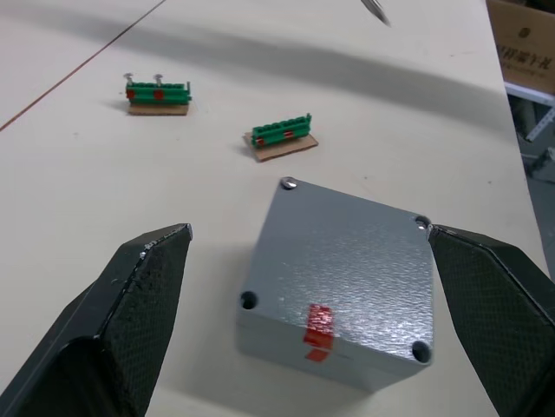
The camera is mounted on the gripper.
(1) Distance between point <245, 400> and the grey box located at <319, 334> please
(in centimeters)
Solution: Approximately 5.7 cm
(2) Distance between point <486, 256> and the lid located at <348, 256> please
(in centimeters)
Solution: Approximately 7.2 cm
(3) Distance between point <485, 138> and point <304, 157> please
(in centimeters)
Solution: Approximately 17.8 cm
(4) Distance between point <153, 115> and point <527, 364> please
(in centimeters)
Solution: Approximately 26.7 cm
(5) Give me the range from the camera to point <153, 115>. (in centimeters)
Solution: Approximately 26.4 cm
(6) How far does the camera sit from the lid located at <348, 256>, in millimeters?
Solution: Approximately 143 mm
